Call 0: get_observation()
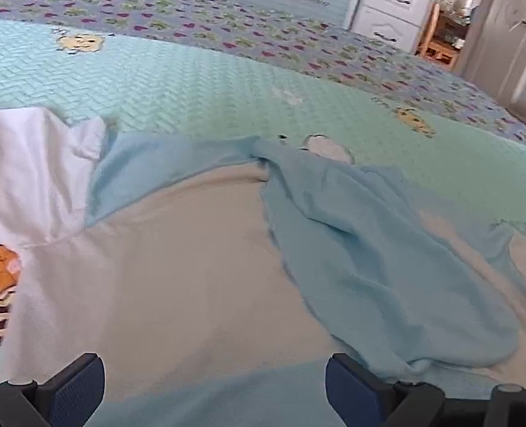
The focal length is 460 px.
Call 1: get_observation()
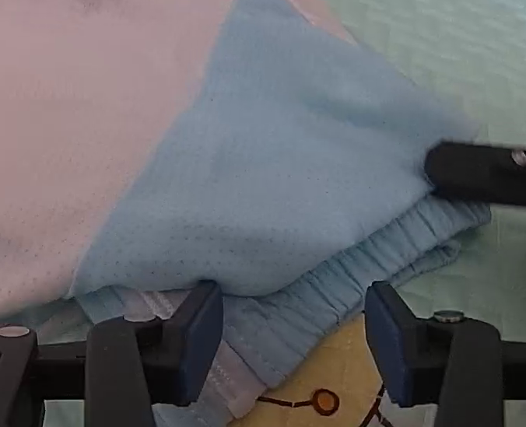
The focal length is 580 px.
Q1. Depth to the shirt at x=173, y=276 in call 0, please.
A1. 0.273 m

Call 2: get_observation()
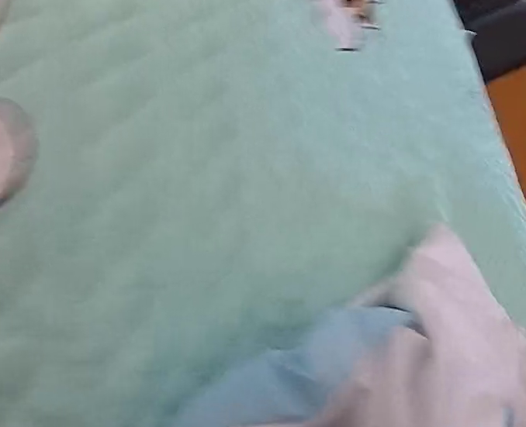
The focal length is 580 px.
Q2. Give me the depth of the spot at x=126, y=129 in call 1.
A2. 0.196 m

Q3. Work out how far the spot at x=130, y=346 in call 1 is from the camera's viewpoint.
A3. 0.094 m

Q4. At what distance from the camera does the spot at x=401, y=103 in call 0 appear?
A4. 0.875 m

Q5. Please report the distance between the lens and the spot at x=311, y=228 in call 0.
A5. 0.353 m

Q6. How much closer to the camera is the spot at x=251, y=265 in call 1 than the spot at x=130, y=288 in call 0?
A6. 0.076 m

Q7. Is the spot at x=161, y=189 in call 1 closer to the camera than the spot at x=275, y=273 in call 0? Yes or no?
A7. yes

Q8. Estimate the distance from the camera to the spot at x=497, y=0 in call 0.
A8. 2.623 m

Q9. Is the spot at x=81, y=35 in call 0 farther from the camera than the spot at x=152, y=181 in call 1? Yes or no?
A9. yes

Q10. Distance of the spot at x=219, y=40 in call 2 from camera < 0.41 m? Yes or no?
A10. yes

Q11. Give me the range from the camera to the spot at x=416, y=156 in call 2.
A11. 0.328 m

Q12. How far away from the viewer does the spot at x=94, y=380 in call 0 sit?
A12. 0.118 m

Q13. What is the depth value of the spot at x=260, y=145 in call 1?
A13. 0.205 m

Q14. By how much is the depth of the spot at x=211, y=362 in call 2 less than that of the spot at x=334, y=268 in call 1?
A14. 0.044 m

